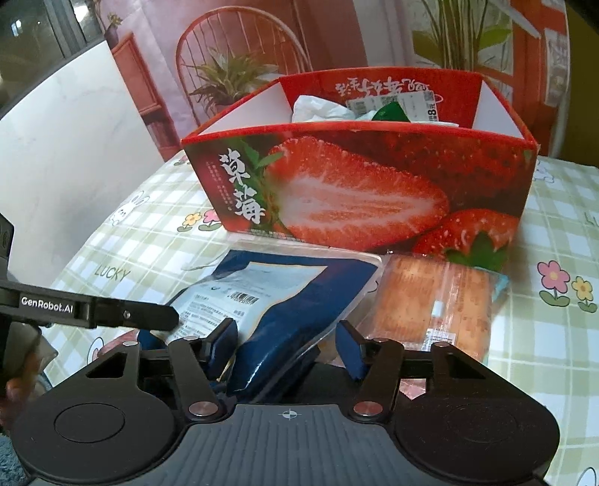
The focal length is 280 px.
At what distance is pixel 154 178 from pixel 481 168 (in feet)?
2.032

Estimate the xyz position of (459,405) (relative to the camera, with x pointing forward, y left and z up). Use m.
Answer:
(0.050, -0.042, -0.035)

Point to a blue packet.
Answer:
(300, 295)

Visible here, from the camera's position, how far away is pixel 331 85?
0.346 meters

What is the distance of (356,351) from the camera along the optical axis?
0.310ft

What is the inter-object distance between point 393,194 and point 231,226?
0.651ft

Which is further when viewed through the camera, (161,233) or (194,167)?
(161,233)

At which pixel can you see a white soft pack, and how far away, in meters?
(318,106), 0.356 meters

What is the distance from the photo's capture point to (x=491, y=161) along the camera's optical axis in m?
0.133

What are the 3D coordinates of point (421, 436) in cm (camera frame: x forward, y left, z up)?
(4.3, -2.8, -3.6)

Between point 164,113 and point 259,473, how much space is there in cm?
100.2

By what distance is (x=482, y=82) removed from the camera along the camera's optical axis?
0.756 ft

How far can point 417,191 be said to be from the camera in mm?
181

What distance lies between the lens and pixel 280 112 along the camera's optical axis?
38.0 cm

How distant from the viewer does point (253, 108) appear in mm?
333

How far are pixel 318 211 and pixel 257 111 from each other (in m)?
0.195

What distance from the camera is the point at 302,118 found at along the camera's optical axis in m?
0.370

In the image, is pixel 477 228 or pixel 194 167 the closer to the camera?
pixel 477 228

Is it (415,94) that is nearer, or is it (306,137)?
(306,137)

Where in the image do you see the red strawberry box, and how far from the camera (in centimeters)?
(355, 194), 21.2 centimeters
